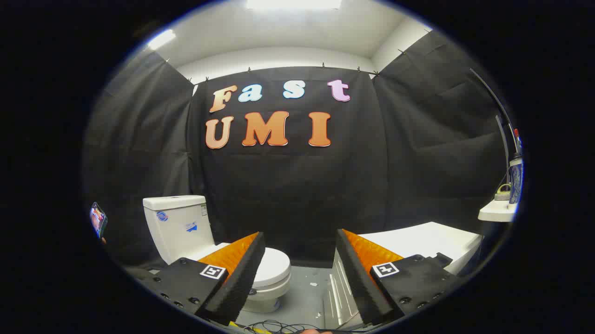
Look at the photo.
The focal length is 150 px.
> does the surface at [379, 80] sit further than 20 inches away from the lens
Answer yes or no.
yes
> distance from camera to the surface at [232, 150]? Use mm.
1219 millimetres, roughly.
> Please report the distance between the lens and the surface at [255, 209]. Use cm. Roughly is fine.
About 120 centimetres.
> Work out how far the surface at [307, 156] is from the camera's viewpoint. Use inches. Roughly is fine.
47 inches, roughly.
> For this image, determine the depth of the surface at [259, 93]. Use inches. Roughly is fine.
It's 48 inches away.
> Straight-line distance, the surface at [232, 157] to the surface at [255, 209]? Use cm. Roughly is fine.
Straight line: 55 centimetres.
